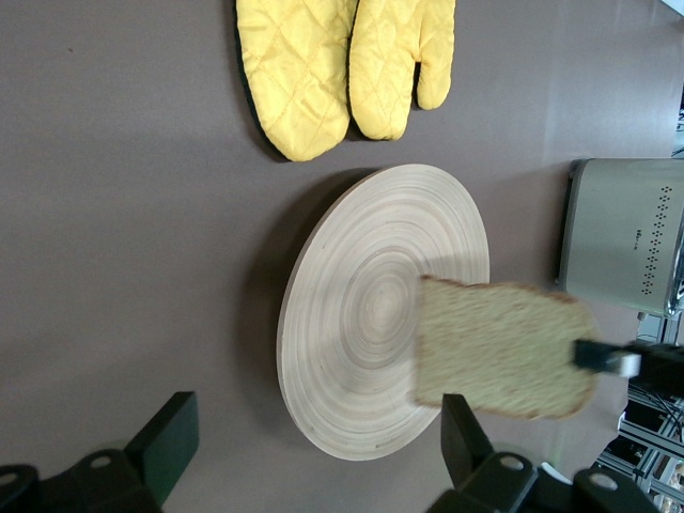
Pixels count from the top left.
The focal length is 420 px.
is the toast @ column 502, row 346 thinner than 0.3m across Yes
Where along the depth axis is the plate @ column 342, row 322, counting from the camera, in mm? About 393mm
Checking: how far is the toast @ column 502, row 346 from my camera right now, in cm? About 36.7cm
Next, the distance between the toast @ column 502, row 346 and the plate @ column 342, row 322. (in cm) About 14.6cm
